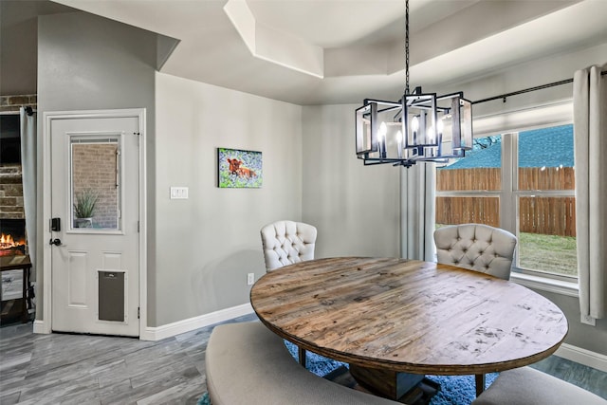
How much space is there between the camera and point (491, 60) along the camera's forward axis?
2.48 m

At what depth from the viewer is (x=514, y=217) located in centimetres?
276

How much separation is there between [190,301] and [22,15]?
10.1ft

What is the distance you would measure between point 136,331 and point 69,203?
135 centimetres

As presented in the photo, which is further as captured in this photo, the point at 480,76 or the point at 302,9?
the point at 480,76

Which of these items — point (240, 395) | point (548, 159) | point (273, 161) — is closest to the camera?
point (240, 395)

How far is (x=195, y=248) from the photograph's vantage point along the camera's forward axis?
9.74 ft

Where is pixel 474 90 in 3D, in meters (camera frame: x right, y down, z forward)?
(1.66, -1.08, 2.88)

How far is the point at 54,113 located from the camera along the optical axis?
2750 mm

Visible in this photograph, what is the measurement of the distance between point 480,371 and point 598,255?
1.91m

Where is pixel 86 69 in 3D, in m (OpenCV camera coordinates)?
(-2.00, -1.23, 2.75)

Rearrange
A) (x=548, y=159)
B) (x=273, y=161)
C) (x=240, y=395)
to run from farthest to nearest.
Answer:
1. (x=273, y=161)
2. (x=548, y=159)
3. (x=240, y=395)

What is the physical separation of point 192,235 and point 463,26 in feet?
9.64

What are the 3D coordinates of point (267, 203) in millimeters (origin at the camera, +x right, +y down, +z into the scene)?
(-422, 11, 3535)

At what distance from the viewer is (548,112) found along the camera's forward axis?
7.87ft

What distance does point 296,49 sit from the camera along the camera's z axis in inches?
107

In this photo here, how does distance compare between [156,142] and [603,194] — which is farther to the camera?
[156,142]

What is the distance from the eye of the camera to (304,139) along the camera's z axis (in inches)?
150

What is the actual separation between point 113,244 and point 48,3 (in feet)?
7.14

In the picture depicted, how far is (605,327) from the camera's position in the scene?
7.07ft

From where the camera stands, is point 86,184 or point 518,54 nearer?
point 518,54

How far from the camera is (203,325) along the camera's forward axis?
2.97 metres

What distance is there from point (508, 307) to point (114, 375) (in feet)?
8.39
